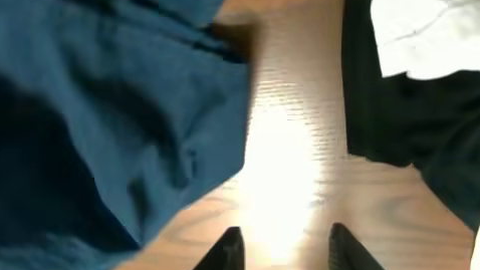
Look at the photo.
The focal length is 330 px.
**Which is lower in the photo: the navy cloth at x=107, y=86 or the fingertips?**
The fingertips.

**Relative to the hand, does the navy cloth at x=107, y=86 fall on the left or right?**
Left.

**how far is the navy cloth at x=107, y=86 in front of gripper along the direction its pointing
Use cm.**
20.0 centimetres.

